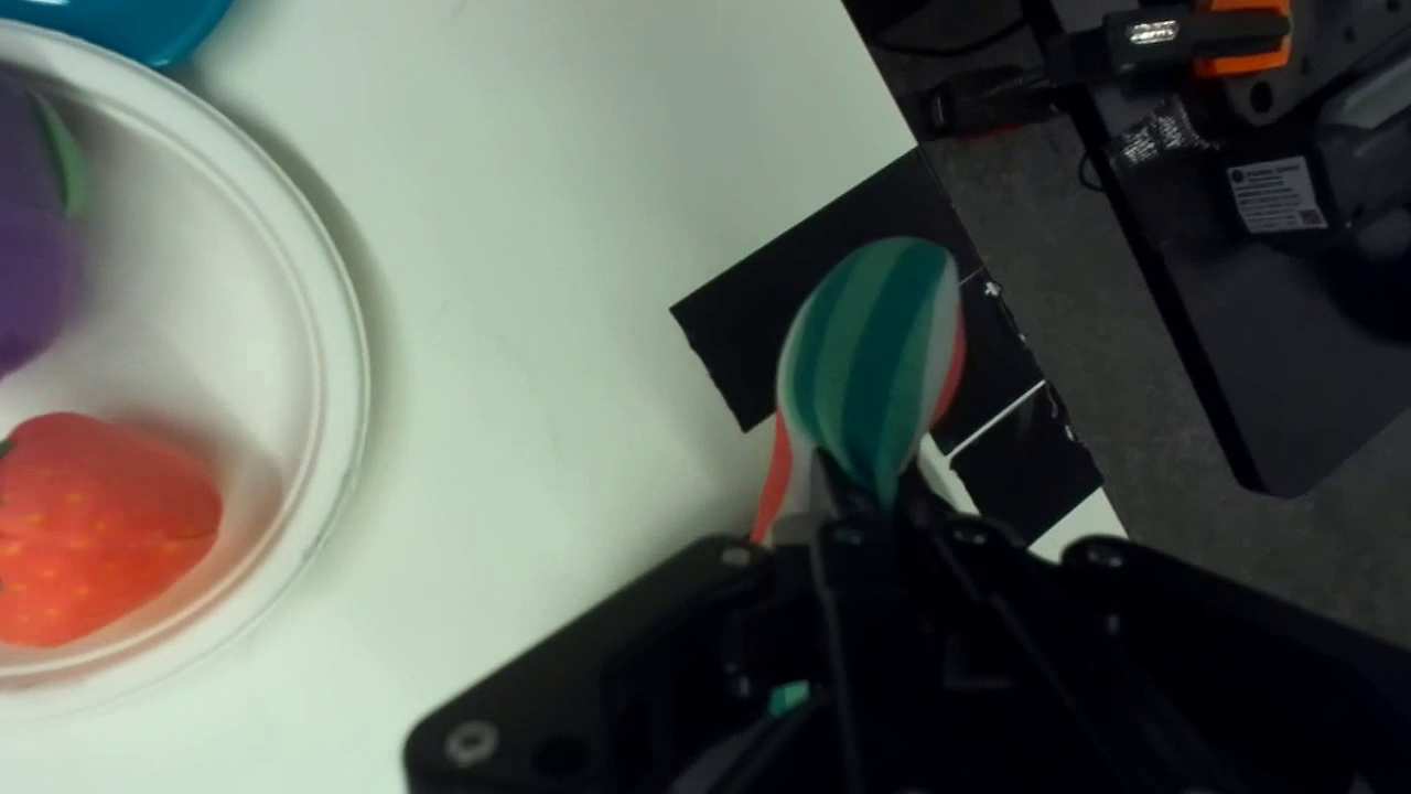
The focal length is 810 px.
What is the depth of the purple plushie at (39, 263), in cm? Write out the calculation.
Actual span ≈ 5.8 cm
Edge pixels: (39, 109), (39, 353)
Apparent span = 353 - 109 = 244 px
Depth = focal length · actual span / apparent span = 810 · 5.8 / 244 = 19.3 cm
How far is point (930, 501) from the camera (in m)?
0.143
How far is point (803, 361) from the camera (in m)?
0.173
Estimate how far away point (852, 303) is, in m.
0.173
